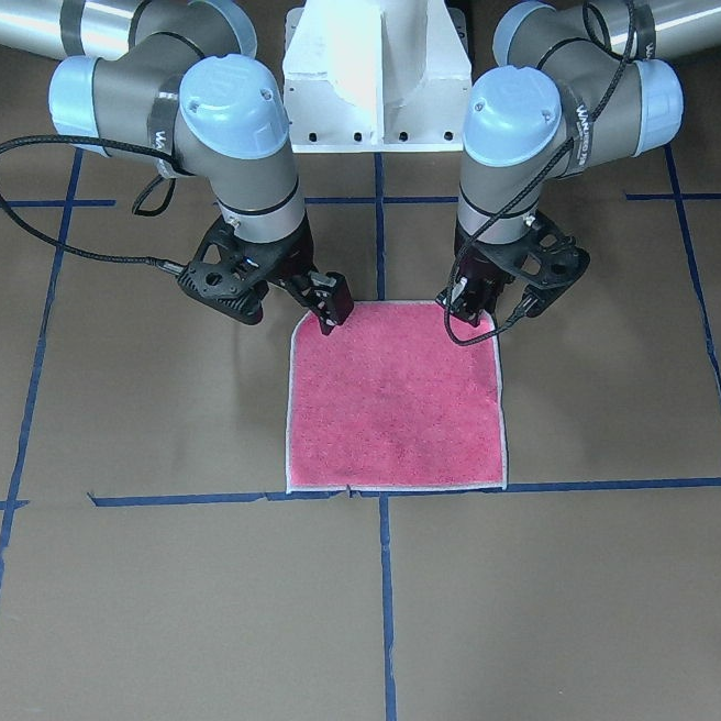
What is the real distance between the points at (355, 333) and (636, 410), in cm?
34.2
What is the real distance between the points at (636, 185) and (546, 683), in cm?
64.6
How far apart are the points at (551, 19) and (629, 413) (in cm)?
42.5
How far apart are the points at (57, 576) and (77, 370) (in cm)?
23.7
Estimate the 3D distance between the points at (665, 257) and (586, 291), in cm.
11.6
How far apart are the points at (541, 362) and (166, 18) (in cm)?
52.4
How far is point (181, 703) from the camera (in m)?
0.738
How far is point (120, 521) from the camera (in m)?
0.809
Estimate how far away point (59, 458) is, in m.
0.836
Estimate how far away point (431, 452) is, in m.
0.848
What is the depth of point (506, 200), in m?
0.669
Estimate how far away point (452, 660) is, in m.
0.762
